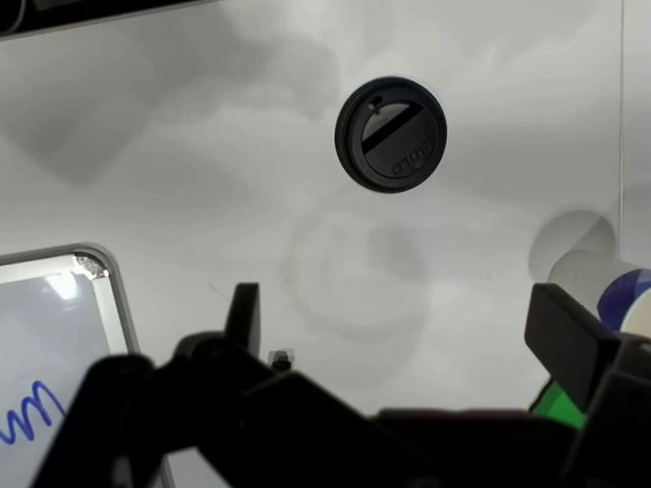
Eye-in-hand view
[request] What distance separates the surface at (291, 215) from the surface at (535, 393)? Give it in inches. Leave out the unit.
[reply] 11
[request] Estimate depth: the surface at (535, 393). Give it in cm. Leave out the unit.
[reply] 44
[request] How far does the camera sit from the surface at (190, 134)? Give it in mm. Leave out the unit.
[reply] 326
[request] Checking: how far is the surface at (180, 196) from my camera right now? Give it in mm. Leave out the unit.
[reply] 335
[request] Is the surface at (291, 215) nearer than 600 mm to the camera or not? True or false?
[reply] True.
